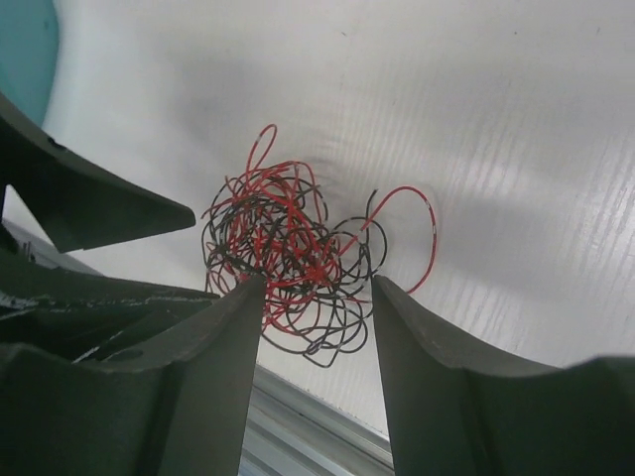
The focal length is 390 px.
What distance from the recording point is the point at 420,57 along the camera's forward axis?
193mm

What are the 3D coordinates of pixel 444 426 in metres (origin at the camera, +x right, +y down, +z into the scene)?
(0.022, 0.031, 0.066)

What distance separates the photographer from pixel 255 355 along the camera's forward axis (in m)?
0.130

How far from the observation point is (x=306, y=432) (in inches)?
10.73

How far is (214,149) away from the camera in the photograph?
0.892 feet

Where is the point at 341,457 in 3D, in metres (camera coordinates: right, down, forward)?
(0.016, 0.145, 0.259)

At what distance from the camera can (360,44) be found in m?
0.207

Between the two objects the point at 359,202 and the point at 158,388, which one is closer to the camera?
the point at 158,388

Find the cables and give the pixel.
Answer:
[288, 253]

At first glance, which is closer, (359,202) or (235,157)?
(359,202)

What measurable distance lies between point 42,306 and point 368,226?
0.509 feet

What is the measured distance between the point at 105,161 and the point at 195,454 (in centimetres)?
33.5

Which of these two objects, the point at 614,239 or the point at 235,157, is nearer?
the point at 614,239

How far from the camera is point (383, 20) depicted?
19.9cm

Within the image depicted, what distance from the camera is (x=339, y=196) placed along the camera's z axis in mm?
227

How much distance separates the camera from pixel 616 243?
163 mm

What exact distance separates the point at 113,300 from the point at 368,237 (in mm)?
132

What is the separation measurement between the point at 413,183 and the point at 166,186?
0.650 feet
